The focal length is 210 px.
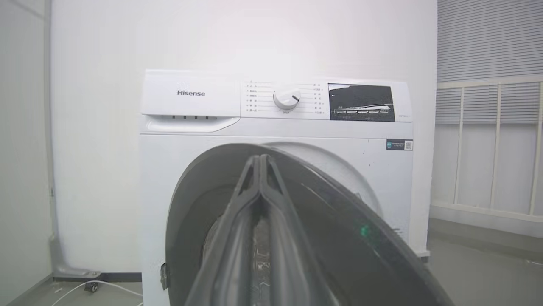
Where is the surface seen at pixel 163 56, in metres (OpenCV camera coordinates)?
(-0.488, -0.414, 0.945)

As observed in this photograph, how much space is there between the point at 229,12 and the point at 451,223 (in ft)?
6.916

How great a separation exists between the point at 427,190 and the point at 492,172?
2.548 ft

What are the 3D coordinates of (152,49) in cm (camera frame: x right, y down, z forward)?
(-54.0, -44.5, 93.6)

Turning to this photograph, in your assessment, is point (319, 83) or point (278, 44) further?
point (278, 44)

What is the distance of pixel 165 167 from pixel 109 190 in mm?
771

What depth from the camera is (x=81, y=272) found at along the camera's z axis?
93.9cm

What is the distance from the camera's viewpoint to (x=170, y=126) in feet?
1.379

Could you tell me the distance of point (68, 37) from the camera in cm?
88.7

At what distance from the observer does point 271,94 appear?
447 millimetres

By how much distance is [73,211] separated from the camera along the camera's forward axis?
93.2cm

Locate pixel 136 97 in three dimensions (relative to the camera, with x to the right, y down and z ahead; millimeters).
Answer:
(-593, -219, 911)

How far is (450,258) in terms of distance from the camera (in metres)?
1.213

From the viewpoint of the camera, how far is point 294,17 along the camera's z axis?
100.6 cm

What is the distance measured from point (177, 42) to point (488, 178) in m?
2.203

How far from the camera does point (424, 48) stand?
1118 mm

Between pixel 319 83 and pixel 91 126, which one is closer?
pixel 319 83

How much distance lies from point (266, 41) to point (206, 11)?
304 millimetres

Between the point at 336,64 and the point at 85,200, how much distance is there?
1.373 metres

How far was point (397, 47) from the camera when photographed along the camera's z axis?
1.096 metres

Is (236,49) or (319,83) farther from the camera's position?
(236,49)
